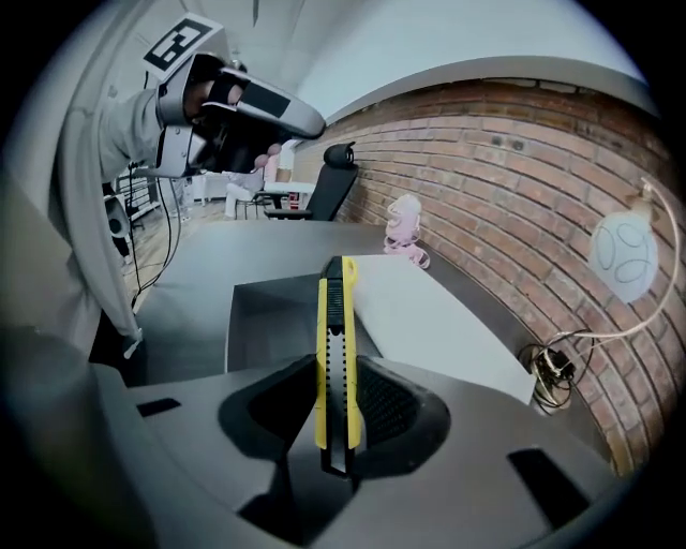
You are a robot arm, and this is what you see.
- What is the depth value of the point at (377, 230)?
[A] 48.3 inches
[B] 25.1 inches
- [B] 25.1 inches
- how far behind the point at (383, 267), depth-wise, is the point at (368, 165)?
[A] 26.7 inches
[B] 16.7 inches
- [A] 26.7 inches
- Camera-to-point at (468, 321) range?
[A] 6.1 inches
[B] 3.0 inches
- [A] 6.1 inches
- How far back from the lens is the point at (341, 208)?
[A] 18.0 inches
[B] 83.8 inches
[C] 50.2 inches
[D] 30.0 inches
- [C] 50.2 inches
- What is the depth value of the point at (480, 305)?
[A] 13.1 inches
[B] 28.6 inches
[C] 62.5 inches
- [A] 13.1 inches
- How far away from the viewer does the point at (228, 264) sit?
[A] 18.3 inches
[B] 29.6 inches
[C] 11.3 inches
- [C] 11.3 inches
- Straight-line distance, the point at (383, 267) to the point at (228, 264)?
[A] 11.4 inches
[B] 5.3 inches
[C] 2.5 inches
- [A] 11.4 inches
